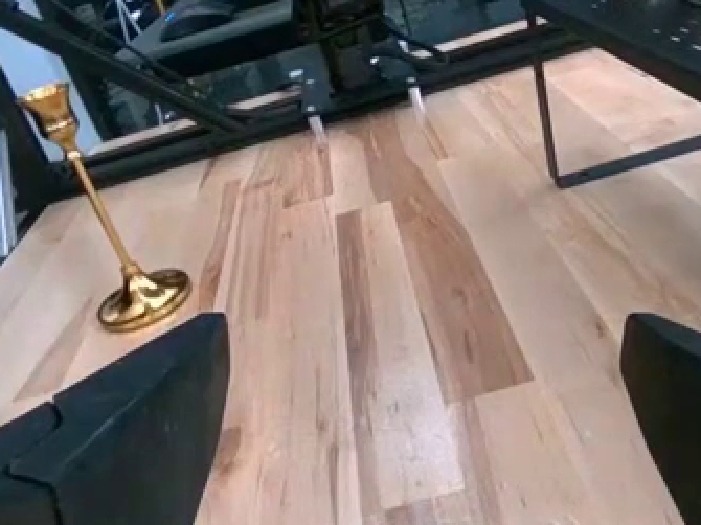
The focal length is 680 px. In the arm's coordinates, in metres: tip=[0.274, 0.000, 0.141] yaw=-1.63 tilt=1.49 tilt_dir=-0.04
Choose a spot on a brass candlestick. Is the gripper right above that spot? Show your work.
Brass candlestick: pixel (149, 295)
Spot straight below the gripper: below the image
Gap right in the image ≈ -0.212 m
Gap up in the image ≈ 0.310 m
Image right, in the arm's axes = (cos(yaw), sin(yaw)) = (cos(-1.63), sin(-1.63)) = (-0.059, -0.998)
Image up, in the arm's axes = (-sin(yaw), cos(yaw)) = (0.998, -0.059)
Move = gap right × image right + gap up × image up = -0.212 × (-0.059, -0.998) + 0.310 × (0.998, -0.059) = (0.322, 0.193) m
Goal = tip + move = (0.274, 0.000) + (0.322, 0.193) = (0.596, 0.193) m
Distance to move = √(0.322² + 0.193²) = 0.375 m
Lined up (within 0.02 m)? 0.375 ≥ 0.02, so no
